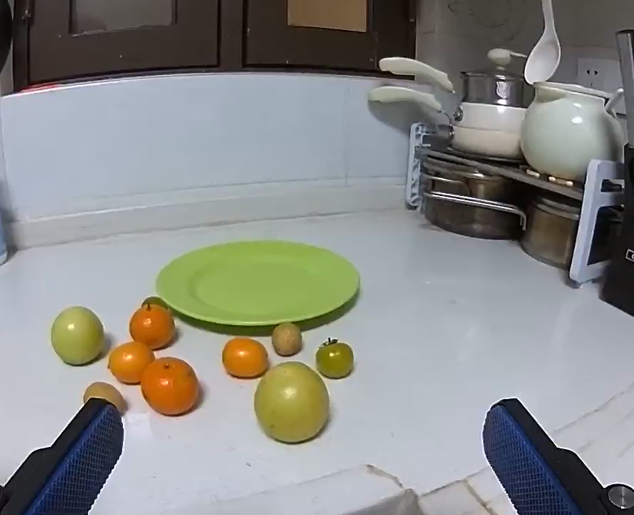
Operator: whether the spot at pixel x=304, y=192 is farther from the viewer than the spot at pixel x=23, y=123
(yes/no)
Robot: yes
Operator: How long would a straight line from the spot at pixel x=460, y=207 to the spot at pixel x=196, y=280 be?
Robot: Close to 0.431 metres.
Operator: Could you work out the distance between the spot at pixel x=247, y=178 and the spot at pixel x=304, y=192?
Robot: They're about 0.100 metres apart.
